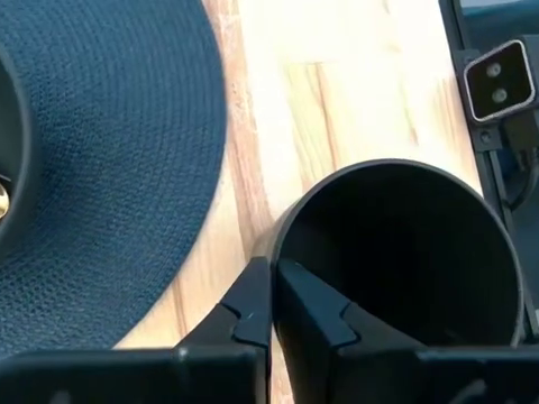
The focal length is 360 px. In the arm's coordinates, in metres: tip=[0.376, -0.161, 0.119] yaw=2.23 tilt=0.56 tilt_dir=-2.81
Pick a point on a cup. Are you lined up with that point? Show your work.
Cup: pixel (395, 269)
Going straight down, the gripper lands at: (214, 270)
Gap right in the image ≈ 0.065 m
Gap up in the image ≈ 0.000 m
Image right, in the arm's axes = (cos(yaw), sin(yaw)) = (cos(2.23), sin(2.23)) = (-0.612, 0.790)
Image up, in the arm's axes = (-sin(yaw), cos(yaw)) = (-0.790, -0.612)
Move = gap right * image right + gap up * image up = 0.065 * (-0.612, 0.790) + 0.000 * (-0.790, -0.612) = (-0.040, 0.051) m
New position = tip + move = (0.376, -0.161) + (-0.040, 0.051) = (0.336, -0.110) m
Length of the move = sqrt((-0.040)^2 + 0.051^2) = 0.065 m
Lined up (within 0.02 m)? 0.065 >= 0.02, so no
